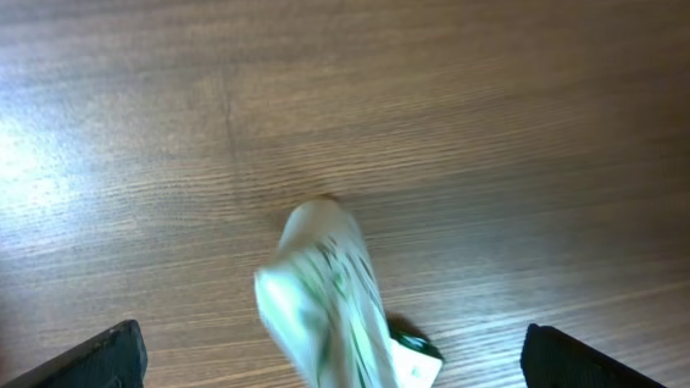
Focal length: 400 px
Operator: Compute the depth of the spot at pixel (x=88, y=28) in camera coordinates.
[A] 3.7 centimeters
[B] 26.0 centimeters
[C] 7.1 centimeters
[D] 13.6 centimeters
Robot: [B] 26.0 centimeters
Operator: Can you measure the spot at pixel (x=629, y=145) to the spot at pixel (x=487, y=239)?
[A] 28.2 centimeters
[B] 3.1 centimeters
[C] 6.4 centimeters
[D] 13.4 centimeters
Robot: [D] 13.4 centimeters
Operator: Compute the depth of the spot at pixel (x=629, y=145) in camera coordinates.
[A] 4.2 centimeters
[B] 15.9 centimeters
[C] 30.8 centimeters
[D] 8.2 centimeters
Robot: [C] 30.8 centimeters
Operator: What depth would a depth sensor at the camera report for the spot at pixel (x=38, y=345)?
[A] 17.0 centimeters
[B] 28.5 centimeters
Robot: [B] 28.5 centimeters
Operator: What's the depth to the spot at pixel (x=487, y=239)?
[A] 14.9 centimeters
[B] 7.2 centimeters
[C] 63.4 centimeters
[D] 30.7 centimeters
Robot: [D] 30.7 centimeters
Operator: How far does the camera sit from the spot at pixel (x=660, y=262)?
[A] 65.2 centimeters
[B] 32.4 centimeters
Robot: [B] 32.4 centimeters
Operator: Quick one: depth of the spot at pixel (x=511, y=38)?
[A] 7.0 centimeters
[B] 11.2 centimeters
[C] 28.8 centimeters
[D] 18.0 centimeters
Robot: [C] 28.8 centimeters
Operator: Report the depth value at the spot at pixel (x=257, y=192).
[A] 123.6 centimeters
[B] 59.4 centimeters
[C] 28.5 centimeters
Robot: [C] 28.5 centimeters
